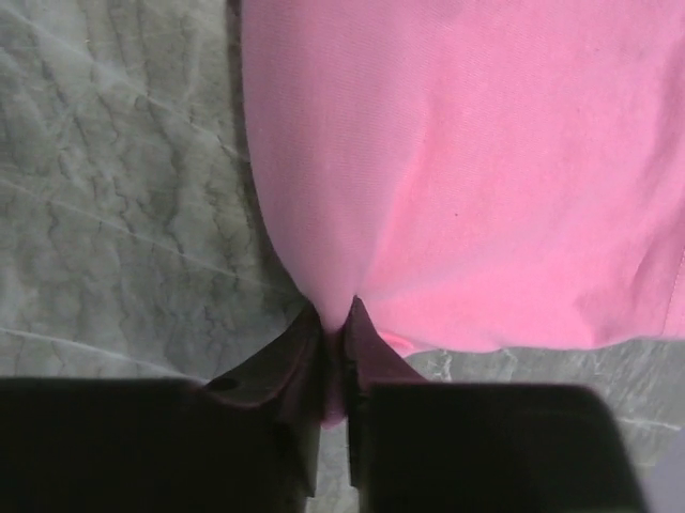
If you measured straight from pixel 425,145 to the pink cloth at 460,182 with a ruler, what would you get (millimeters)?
21mm
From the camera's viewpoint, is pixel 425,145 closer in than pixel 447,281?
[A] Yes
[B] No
A
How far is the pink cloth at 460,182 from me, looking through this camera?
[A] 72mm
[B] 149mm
B
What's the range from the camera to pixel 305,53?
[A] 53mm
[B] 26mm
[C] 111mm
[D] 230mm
C
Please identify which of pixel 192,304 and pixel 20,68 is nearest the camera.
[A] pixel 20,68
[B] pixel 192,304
A
